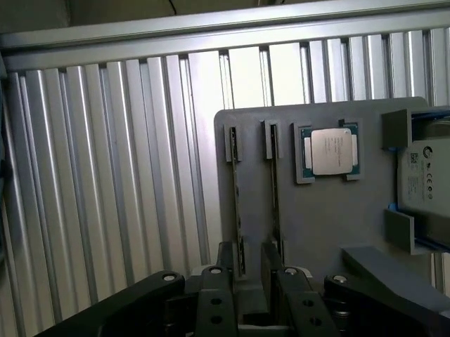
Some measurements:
The camera sees the processor chip at (332, 144) at a depth of 253 mm.
The processor chip at (332, 144) is approximately 40 mm in width.
